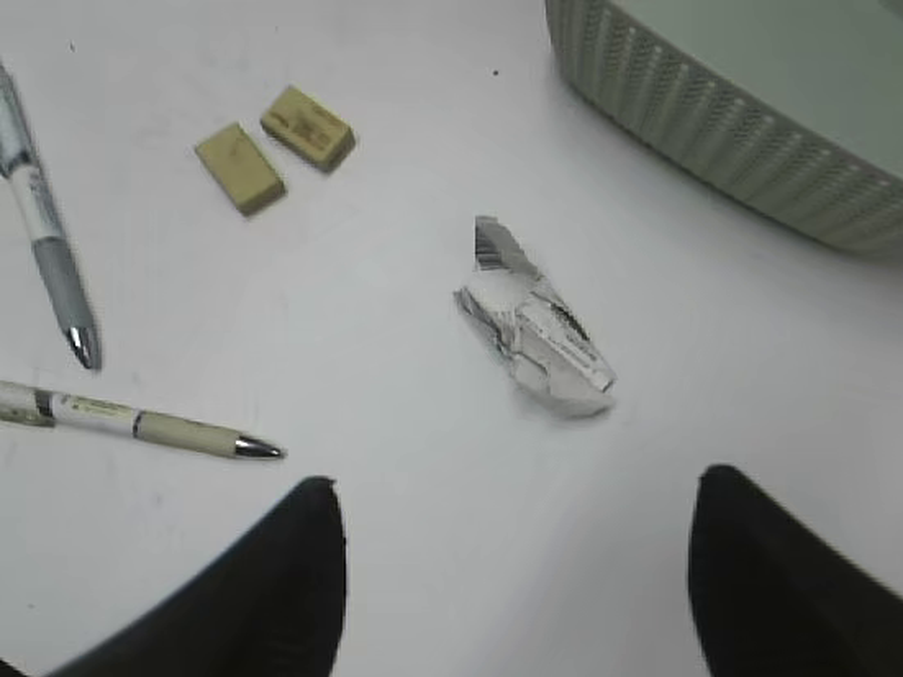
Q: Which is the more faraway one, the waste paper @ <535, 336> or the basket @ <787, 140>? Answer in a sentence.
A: Of the waste paper @ <535, 336> and the basket @ <787, 140>, the one with the larger depth is the waste paper.
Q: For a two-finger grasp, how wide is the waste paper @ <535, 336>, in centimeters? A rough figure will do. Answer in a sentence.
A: From the image, the width of the waste paper @ <535, 336> is estimated at 4 centimeters.
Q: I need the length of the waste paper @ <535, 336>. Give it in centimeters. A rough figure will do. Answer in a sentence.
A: Based on the photo, the length of the waste paper @ <535, 336> is estimated at 8 centimeters.
